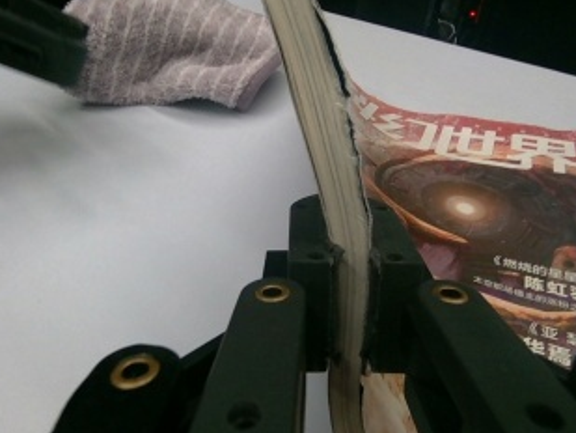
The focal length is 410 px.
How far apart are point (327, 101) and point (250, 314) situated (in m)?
0.041

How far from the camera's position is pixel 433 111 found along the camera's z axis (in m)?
0.311

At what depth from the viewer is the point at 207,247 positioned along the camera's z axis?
0.202m

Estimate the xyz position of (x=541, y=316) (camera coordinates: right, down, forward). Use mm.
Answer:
(107, 42, 166)

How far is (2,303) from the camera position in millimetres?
178

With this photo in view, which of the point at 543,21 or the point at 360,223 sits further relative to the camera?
the point at 543,21

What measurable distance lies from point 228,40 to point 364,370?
0.277m

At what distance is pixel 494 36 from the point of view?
62.84 inches

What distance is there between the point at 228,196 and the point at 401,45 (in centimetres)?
29.7

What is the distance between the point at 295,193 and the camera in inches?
9.23

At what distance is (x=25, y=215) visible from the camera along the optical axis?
0.725ft

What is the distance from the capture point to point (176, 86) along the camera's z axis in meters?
0.296

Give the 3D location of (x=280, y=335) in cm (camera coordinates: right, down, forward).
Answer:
(-0.1, 1.8, 6.2)

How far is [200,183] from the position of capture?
241mm

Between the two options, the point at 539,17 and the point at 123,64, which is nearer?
the point at 123,64

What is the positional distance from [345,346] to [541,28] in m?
1.750

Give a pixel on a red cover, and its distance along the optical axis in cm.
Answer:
(489, 208), 21.2 cm

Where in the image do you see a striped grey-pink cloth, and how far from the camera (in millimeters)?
[172, 49], 304 millimeters
